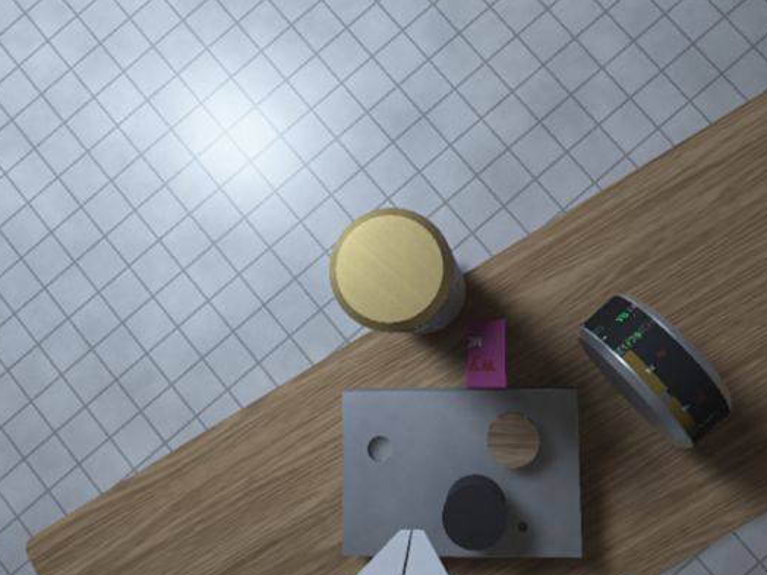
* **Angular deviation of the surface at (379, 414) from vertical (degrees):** 90
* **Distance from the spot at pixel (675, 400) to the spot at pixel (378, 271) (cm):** 15.4
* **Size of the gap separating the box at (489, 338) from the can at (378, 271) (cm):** 1.1
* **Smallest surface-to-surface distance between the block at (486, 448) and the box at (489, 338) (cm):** 0.7
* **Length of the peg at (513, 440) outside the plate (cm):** 1.2
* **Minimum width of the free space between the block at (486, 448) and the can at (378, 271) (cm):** 3.3
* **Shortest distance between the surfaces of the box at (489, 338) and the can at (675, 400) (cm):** 4.0
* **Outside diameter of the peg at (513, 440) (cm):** 2.9
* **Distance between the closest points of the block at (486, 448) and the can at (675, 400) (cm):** 1.8
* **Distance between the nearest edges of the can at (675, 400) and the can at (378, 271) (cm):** 6.6
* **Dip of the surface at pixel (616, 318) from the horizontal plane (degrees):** 57
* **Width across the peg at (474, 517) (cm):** 3.5
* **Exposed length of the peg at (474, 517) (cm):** 2.6
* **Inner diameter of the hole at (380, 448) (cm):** 1.5
